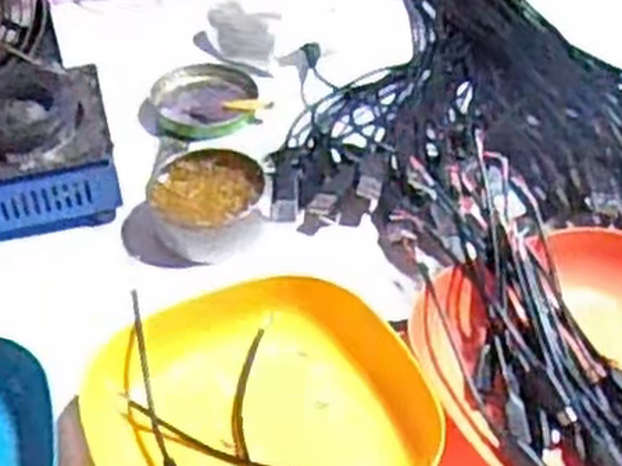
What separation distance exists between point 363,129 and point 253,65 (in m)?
0.102

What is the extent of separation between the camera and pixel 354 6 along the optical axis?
697 mm

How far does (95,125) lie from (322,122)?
0.434 ft

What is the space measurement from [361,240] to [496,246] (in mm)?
86

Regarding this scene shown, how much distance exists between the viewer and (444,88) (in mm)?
599

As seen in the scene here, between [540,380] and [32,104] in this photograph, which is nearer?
[540,380]

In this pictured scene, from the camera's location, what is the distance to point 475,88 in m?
0.594

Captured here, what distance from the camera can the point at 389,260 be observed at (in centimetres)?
52.4

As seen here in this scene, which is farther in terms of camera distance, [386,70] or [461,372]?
[386,70]

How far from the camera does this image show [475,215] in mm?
482

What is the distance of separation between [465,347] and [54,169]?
0.233 metres

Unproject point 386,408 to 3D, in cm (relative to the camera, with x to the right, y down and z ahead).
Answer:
(3.3, 7.7, 44.3)

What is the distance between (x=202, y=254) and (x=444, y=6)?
272 millimetres

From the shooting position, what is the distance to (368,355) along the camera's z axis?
45.3 cm

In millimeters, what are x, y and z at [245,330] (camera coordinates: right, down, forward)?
(-31, 46, 475)

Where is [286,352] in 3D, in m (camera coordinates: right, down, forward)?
(-0.012, 0.057, 0.478)

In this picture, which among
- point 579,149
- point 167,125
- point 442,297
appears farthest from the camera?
point 167,125

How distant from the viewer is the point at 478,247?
18.72 inches

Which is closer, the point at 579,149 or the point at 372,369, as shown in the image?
the point at 372,369

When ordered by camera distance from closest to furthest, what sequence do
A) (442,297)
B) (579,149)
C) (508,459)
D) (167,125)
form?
(508,459), (442,297), (579,149), (167,125)

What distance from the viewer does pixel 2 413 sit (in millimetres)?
447

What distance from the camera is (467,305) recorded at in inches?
18.72

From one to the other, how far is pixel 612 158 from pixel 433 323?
0.444ft
